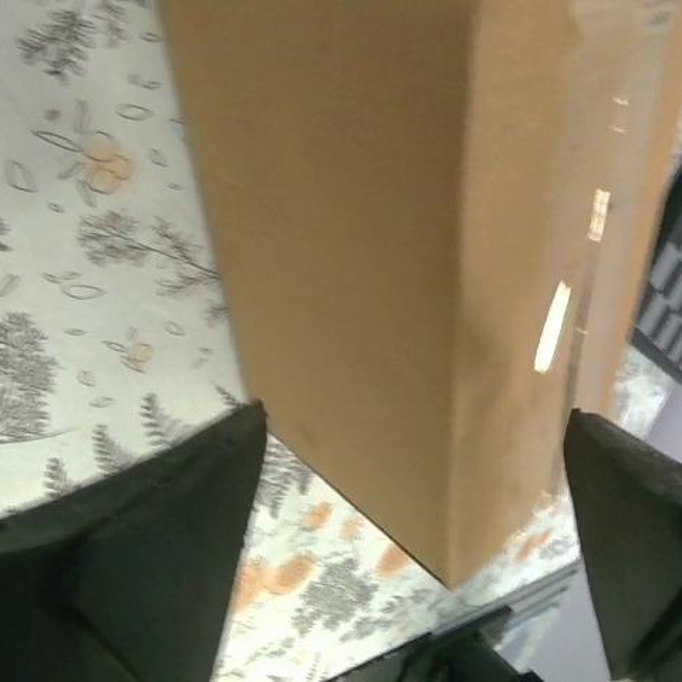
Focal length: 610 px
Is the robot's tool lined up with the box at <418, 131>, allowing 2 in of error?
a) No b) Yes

a)

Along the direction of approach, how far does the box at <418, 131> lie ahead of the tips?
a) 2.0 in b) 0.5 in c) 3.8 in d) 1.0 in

d)

